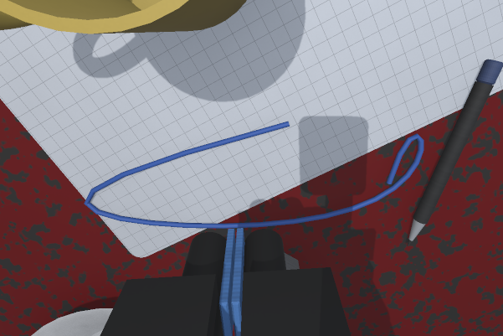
jaw tip to the pen @ (455,144) distance	15.0 cm
three-part end effector move to the point at (443,319)	right by 15.6 cm, then down by 15.4 cm, then forward by 8.2 cm
TCP to the point at (76,230) along tool axis	9.1 cm
hand-cam up/down offset from the gripper's centerline to the point at (94,39)	up by 6.2 cm
left or right from the gripper to the point at (94,39)	left
end effector to the point at (94,39) axial	9.5 cm
